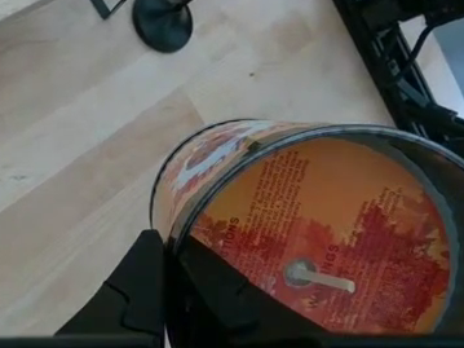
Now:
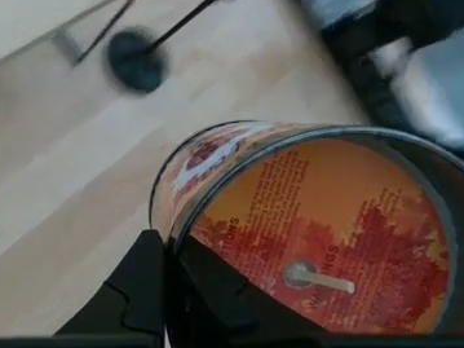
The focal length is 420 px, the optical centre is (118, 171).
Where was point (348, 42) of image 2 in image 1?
[371, 14]
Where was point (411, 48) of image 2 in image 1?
[431, 26]
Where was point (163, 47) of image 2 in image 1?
[191, 6]
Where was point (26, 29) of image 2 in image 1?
out of view
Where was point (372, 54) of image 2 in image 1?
[394, 29]
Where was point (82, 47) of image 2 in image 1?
[112, 0]
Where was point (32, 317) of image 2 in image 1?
[52, 258]
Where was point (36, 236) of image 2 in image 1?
[59, 182]
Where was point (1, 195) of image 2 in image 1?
[28, 141]
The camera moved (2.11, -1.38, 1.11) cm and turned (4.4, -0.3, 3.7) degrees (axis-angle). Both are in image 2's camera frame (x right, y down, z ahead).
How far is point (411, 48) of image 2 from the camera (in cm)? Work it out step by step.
In image 1: (431, 26)
Lens distortion: too large to triangulate
Depth ~ 49.3 cm
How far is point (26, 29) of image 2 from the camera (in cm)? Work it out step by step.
In image 1: out of view, so can't triangulate
Depth ~ 22.5 cm
